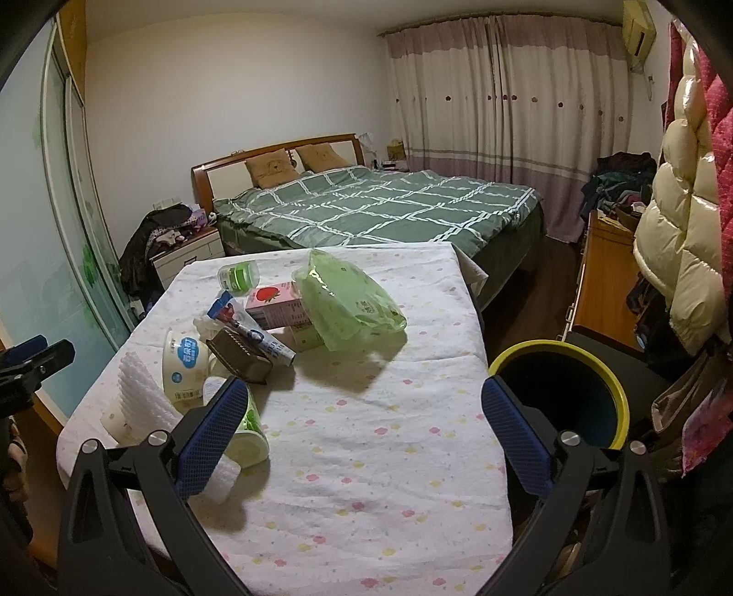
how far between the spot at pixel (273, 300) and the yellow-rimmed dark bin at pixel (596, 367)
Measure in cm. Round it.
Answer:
50 cm
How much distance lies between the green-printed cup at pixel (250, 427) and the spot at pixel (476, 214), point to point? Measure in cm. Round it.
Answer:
136 cm
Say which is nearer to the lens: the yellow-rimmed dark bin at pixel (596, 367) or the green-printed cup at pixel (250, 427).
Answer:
the green-printed cup
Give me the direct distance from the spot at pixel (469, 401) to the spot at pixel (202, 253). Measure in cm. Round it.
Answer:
222 cm
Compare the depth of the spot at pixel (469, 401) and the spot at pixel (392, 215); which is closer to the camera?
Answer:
the spot at pixel (469, 401)
